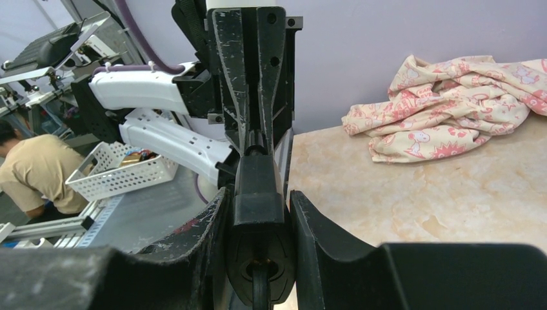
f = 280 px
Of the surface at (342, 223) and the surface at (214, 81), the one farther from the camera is the surface at (342, 223).
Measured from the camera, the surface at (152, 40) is 66.4 cm away.
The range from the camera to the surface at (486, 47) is 59.7 cm.
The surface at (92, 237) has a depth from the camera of 66.6 cm.
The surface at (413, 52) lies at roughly 62.3 cm from the camera.
